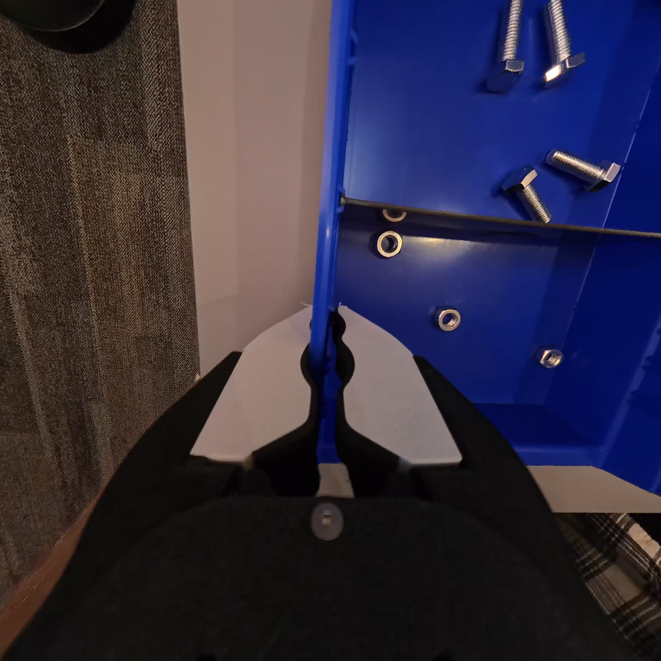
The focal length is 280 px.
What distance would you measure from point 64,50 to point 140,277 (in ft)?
1.910

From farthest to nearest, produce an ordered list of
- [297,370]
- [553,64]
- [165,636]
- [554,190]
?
1. [554,190]
2. [553,64]
3. [297,370]
4. [165,636]

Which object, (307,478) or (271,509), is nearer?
(271,509)

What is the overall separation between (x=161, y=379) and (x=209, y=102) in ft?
3.449

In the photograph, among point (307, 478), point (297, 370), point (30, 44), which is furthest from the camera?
point (30, 44)

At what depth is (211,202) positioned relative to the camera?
17.4 cm

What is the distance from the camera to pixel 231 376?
8.5 cm

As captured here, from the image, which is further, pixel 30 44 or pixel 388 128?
pixel 30 44

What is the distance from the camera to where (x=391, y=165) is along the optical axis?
0.549 ft

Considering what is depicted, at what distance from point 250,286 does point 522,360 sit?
0.211 metres

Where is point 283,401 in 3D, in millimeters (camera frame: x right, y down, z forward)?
(-13, 20, 77)

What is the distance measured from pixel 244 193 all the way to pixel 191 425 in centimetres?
15.1

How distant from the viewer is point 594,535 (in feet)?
1.121

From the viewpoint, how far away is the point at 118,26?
2.295 ft

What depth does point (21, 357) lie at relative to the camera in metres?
0.955

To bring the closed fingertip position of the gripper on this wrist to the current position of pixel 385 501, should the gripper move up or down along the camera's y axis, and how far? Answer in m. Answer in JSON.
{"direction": "down", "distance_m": 0.042}

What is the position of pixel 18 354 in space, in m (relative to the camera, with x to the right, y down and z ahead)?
(-1.070, 0.081, 0.951)

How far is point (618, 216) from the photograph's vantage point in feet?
0.578

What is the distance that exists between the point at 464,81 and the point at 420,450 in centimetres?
20.1

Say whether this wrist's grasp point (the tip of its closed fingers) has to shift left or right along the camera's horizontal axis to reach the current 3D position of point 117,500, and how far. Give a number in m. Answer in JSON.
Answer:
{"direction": "left", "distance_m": 0.041}

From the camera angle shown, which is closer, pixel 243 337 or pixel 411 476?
pixel 411 476

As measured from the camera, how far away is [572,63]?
147 mm

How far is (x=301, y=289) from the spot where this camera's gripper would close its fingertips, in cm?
5.6

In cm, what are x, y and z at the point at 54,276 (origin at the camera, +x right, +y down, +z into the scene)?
(-88.0, -17.2, 88.3)

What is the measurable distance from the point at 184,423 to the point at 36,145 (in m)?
1.192

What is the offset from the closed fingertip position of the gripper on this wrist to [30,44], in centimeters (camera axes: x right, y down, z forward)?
(-77.3, -72.7, 57.2)

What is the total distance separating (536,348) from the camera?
0.212m
